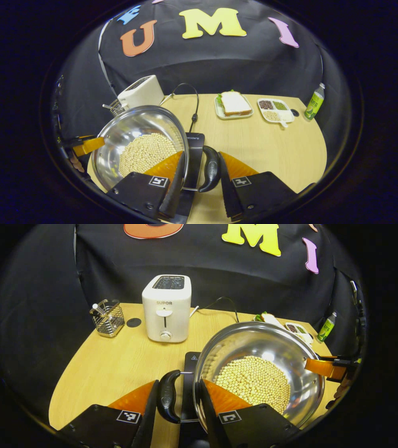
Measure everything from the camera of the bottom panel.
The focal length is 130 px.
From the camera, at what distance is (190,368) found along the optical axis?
246mm

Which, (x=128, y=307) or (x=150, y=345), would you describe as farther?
(x=128, y=307)

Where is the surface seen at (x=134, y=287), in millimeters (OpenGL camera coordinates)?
(-292, 252, -488)

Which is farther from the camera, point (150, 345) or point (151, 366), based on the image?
point (150, 345)

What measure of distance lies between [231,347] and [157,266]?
1.568ft

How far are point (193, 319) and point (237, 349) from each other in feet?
0.88

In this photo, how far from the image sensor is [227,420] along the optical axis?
6.5 centimetres

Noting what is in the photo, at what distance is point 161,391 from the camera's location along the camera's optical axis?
0.378 feet

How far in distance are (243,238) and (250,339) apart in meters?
0.54

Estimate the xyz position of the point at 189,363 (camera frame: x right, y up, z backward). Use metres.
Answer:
(-0.019, -0.065, -0.257)

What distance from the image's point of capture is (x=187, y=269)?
18.74 inches

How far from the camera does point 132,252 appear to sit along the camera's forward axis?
0.38m

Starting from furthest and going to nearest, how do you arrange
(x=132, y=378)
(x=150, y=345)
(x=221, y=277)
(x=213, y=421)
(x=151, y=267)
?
(x=221, y=277) → (x=151, y=267) → (x=150, y=345) → (x=132, y=378) → (x=213, y=421)

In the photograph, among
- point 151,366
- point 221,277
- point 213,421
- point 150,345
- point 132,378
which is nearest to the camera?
point 213,421

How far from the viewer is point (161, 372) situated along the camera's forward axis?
270 mm

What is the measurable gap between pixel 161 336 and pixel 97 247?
0.58 meters

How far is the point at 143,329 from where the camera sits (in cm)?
37.7

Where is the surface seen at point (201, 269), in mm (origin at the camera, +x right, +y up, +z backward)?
(22, 327, -482)

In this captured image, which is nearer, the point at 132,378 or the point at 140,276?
the point at 132,378

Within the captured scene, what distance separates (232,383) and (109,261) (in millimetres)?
672

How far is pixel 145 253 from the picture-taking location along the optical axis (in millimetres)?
393

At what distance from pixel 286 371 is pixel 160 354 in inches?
12.07

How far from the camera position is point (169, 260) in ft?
1.43
